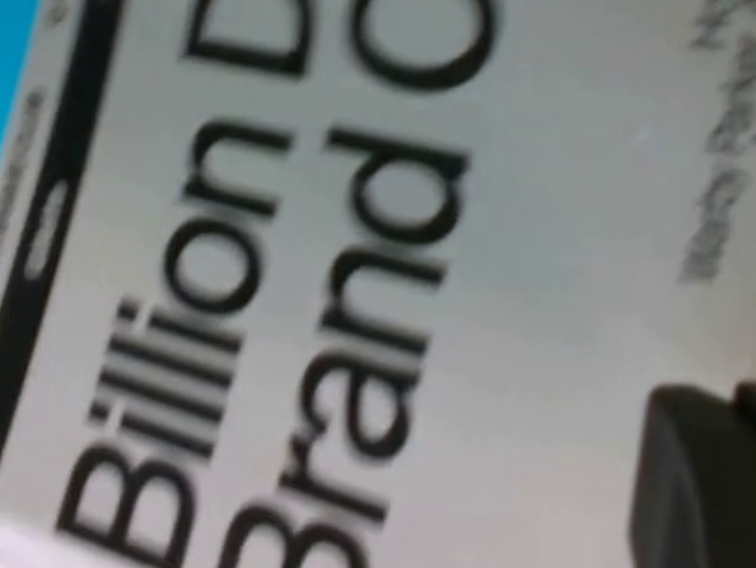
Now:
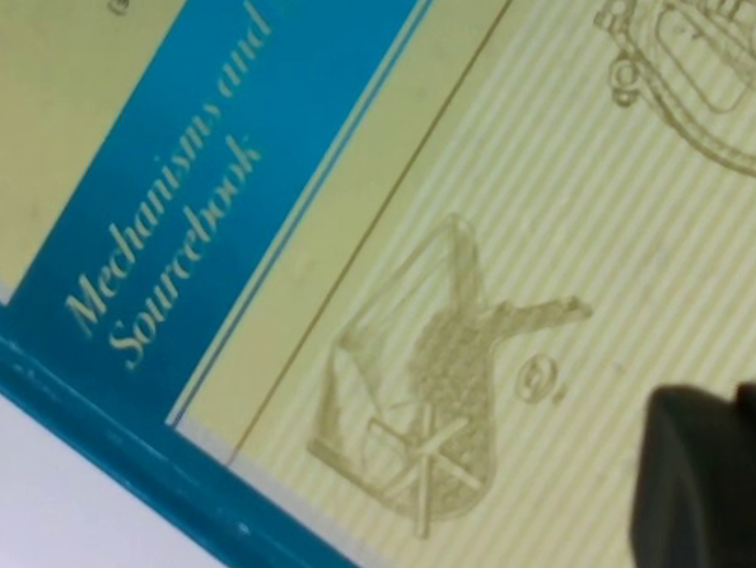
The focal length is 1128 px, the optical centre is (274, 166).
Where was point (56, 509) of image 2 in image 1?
out of view
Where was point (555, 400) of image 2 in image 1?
out of view
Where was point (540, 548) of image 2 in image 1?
out of view
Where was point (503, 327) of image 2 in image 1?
out of view
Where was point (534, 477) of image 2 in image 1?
out of view
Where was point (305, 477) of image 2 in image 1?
out of view
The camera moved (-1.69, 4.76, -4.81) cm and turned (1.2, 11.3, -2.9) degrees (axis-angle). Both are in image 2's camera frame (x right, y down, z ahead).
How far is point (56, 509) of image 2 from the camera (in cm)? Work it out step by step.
Match in image 1: out of view, so can't triangulate
Depth ≈ 34.5 cm
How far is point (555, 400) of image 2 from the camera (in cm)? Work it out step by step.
Match in image 1: out of view, so can't triangulate
Depth ≈ 20.7 cm
